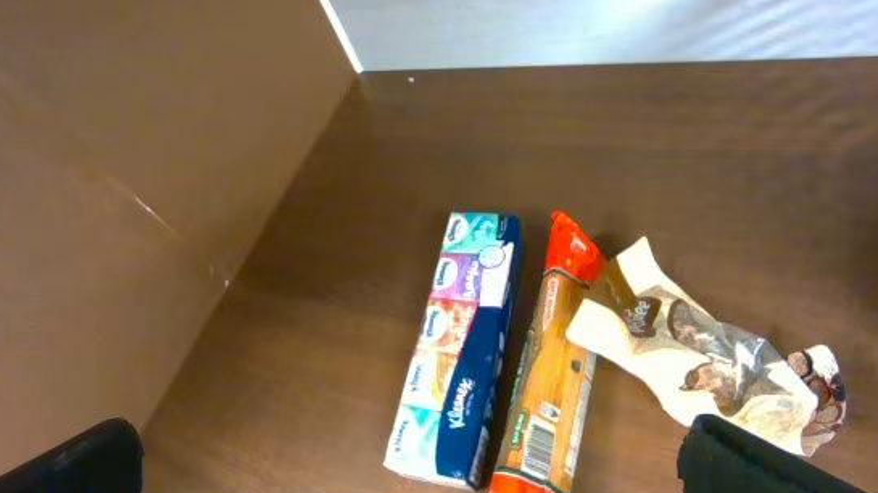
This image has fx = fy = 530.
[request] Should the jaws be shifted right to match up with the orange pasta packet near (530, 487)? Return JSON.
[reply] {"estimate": true}
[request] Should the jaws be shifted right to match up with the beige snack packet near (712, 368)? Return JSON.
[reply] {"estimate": true}
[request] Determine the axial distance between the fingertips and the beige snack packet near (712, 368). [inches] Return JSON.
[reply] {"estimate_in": 10}
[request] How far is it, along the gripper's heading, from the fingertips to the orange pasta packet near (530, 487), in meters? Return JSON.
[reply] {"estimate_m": 0.20}
